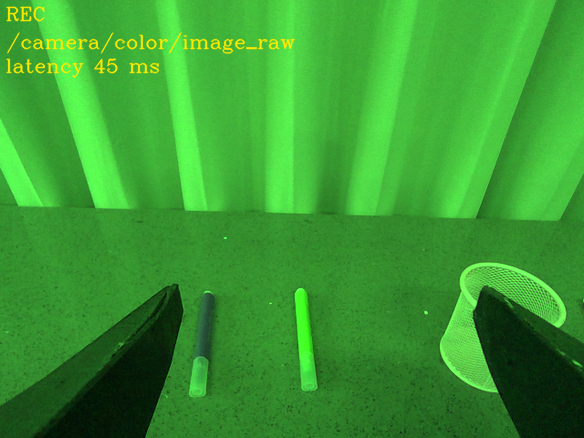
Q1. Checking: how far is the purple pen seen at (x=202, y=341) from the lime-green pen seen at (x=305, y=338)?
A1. 11.2cm

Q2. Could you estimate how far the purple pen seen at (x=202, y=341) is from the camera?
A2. 39.5cm

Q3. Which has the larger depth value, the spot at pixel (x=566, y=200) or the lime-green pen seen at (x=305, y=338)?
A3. the spot at pixel (x=566, y=200)

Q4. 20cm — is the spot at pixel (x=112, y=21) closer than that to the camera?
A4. no

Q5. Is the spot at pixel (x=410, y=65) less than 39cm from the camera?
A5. no

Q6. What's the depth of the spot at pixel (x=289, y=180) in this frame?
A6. 61.9cm

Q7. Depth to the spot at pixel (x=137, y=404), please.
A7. 7.8cm

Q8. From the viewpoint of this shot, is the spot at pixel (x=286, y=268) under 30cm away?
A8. no

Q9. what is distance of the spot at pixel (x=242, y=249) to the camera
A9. 55.8cm

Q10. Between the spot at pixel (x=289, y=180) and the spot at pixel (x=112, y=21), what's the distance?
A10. 34.8cm

